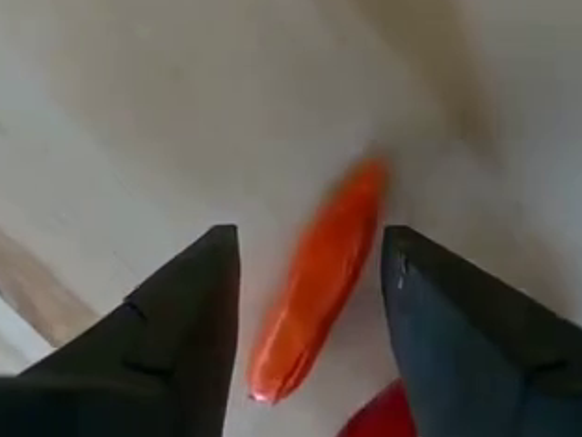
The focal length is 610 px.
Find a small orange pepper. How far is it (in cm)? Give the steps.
Pixel: (339, 233)
Opposite edges: (266, 402), (373, 156)
Span in the image = sqrt((373 - 266)^2 + (402 - 156)^2) = 268 px
Actual span ≈ 5.3 cm
Depth = focal length * actual span / span in the image = 610 * 5.3 / 268 = 12.1 cm
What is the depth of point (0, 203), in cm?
12.2
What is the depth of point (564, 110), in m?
0.104
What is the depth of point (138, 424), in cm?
4.6
